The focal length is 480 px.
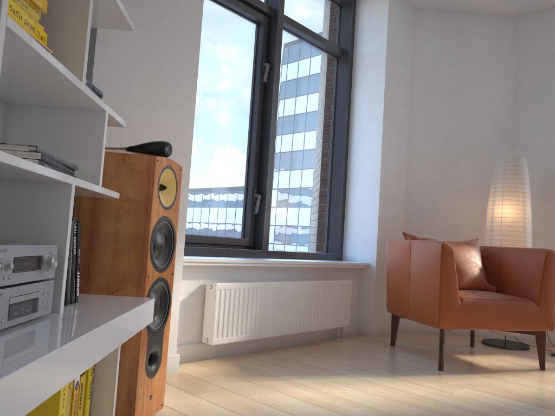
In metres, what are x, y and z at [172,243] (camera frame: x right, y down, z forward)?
(-0.43, 0.14, 1.95)

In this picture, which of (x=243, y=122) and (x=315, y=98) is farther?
(x=315, y=98)

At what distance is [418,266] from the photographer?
3.19 m

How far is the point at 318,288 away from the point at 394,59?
2.17m

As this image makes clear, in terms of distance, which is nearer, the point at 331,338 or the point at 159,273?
the point at 159,273

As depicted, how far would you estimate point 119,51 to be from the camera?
2310 mm

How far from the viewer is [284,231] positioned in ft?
12.7

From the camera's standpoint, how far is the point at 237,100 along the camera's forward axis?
138 inches

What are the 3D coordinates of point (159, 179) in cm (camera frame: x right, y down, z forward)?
(-44, -11, 181)

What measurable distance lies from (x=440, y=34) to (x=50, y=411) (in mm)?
4463

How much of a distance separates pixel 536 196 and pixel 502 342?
132 cm

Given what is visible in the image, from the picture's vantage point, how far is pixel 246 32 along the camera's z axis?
3.57 m

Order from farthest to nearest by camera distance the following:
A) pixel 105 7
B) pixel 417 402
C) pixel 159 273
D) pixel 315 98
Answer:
pixel 315 98
pixel 417 402
pixel 159 273
pixel 105 7

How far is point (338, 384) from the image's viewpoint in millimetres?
2505

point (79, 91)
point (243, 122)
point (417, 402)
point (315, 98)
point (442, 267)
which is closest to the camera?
point (79, 91)

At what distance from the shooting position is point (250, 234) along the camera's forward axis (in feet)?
11.5

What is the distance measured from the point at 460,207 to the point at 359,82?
147cm

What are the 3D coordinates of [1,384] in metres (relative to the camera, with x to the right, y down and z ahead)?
(-0.38, 0.24, 0.67)

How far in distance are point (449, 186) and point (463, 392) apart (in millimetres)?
2298

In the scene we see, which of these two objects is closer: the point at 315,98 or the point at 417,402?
the point at 417,402

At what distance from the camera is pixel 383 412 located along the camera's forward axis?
6.96ft

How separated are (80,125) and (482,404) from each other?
2.18 meters

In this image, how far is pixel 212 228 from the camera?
10.9 ft
